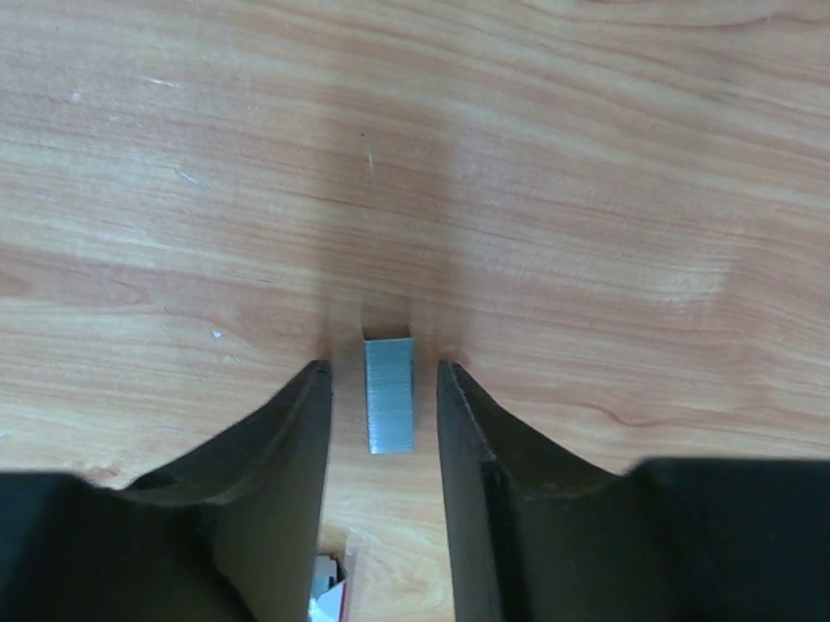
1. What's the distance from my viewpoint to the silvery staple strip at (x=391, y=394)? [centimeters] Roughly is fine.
~15 centimeters
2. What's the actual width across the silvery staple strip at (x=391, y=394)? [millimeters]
~13 millimeters
